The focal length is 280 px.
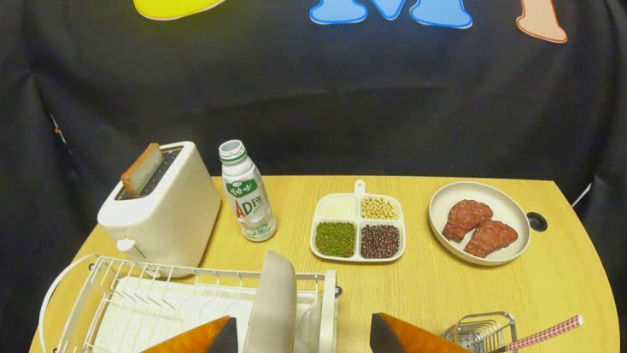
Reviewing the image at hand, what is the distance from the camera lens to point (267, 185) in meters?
0.611

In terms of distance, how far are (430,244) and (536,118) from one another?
20.25 inches

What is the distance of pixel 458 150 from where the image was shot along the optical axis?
25.08 inches

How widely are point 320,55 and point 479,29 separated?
0.362 meters

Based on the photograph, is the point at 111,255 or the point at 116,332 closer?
the point at 116,332

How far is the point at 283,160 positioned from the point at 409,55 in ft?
1.342

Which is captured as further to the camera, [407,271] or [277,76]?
[277,76]

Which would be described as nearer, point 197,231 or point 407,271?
point 407,271

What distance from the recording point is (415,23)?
0.462m

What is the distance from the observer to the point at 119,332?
0.299 meters

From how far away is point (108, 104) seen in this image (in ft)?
1.869

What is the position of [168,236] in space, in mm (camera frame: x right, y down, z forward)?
(-210, 93, 357)

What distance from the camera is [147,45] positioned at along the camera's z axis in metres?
0.486

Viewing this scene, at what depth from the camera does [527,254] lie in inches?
14.57

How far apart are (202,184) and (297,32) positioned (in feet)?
1.265

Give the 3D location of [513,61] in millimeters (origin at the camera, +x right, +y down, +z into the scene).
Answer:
(459, -329, 470)

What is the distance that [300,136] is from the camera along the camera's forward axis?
0.645 m

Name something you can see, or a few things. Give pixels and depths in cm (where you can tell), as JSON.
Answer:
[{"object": "bench", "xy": [437, 292], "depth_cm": 34.3}, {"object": "dish rack", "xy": [97, 302], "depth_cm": 35.0}, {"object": "spoon", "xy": [546, 333]}, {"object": "wire basket", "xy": [480, 333]}, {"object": "plate", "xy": [267, 340]}]
